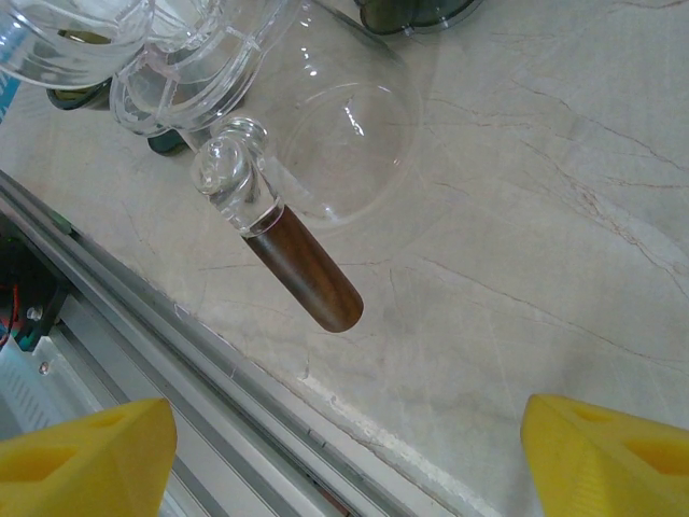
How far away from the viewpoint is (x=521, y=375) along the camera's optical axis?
173mm

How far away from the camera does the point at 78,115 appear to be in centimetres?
43.3

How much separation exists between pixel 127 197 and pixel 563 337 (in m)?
0.333

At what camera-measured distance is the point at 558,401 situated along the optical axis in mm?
84

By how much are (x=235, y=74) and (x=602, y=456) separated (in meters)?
0.136

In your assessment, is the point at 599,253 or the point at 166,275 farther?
the point at 166,275

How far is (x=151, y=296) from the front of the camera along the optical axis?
30.5cm

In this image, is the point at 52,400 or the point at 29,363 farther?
the point at 29,363

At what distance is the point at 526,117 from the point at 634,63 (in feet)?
0.151

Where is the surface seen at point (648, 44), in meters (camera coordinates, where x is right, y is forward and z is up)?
(0.132, 0.180, 0.092)

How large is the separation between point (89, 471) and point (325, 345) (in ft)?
0.530

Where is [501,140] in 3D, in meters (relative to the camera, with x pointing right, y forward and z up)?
(0.078, 0.202, 0.057)

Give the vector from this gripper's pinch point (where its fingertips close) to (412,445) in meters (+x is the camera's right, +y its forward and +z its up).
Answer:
(0.031, 0.095, -0.048)

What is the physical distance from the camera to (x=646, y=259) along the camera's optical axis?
161 millimetres

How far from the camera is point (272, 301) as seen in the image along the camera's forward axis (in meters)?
0.247

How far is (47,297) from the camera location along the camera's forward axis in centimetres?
35.6

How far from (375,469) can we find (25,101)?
1.935ft

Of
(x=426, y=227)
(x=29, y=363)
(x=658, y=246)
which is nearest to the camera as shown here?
(x=658, y=246)

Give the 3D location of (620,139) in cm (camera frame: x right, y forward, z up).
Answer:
(11.8, 17.6, 5.1)

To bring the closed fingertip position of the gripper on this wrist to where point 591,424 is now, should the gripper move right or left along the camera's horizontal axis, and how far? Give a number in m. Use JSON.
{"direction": "right", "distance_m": 0.043}

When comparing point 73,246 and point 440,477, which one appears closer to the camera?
point 440,477

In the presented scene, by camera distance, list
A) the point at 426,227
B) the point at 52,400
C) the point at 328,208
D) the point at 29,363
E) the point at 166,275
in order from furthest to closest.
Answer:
the point at 29,363 > the point at 52,400 > the point at 166,275 > the point at 328,208 > the point at 426,227

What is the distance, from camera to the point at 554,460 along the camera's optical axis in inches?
3.17

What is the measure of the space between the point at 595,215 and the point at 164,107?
172 mm

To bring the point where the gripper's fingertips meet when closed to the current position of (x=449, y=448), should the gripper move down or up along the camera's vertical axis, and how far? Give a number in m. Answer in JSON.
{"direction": "down", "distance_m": 0.046}

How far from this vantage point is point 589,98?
0.186m

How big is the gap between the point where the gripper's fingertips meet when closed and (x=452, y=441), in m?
0.108
